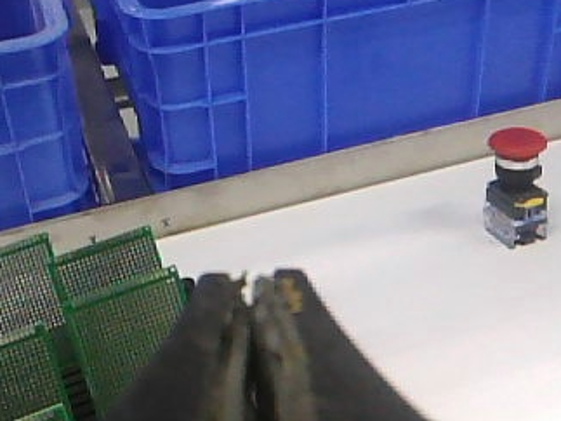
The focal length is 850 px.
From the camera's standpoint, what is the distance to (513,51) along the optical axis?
67.1cm

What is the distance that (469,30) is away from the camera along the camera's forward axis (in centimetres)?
64.5

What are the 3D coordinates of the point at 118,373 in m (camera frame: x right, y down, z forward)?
(-0.079, 0.079, 0.423)

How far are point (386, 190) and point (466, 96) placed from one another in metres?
0.100

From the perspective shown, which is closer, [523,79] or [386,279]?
[386,279]

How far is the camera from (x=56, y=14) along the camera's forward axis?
551mm

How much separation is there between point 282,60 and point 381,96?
93 millimetres

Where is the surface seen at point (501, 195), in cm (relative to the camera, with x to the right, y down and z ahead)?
(14.9, -1.1, 58.7)

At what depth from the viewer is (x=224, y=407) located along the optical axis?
80 mm

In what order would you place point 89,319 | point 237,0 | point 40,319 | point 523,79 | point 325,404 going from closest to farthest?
point 325,404 < point 89,319 < point 40,319 < point 237,0 < point 523,79

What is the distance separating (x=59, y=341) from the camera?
17.07 inches

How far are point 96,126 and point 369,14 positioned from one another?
0.245 meters

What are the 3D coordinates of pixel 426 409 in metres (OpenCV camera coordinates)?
(0.078, 0.106, 0.475)

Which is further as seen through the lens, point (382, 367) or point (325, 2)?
point (325, 2)

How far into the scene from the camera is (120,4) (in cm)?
56.0

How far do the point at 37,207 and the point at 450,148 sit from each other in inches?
12.73

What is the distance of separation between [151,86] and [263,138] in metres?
0.096

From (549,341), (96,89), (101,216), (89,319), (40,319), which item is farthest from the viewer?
(96,89)

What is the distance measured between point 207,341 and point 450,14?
578 millimetres

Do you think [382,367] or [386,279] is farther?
[386,279]

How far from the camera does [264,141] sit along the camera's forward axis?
2.091 feet

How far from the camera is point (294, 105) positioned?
0.628m

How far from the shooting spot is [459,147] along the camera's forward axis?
69.1 centimetres
